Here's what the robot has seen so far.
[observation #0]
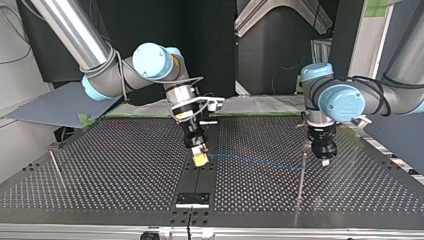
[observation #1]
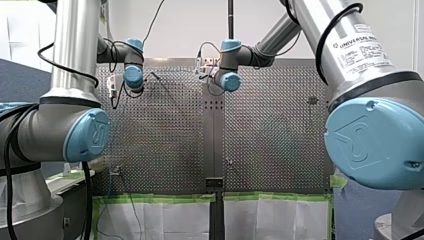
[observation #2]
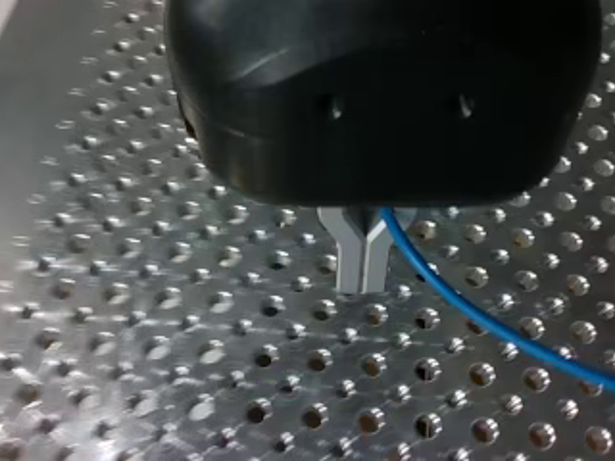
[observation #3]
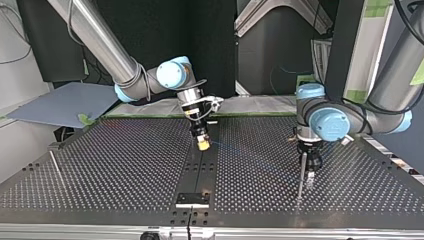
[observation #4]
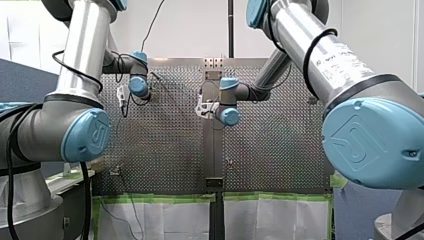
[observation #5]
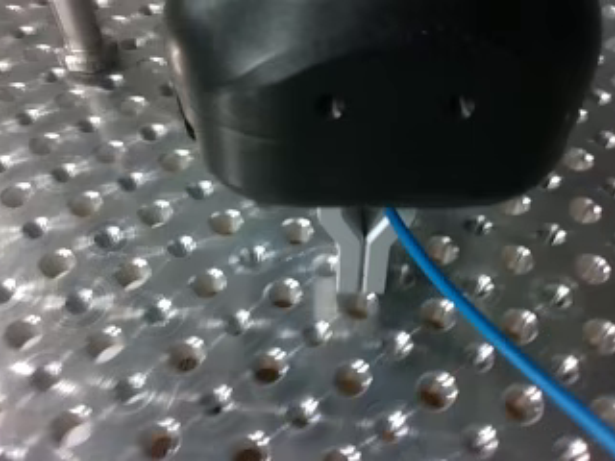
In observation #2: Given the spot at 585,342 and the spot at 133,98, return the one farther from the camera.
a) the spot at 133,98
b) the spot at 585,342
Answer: a)
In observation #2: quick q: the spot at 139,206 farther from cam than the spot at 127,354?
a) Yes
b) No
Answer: a)
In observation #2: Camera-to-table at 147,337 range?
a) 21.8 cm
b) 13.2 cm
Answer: a)
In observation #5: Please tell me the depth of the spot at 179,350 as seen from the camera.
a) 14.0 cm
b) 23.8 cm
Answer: a)
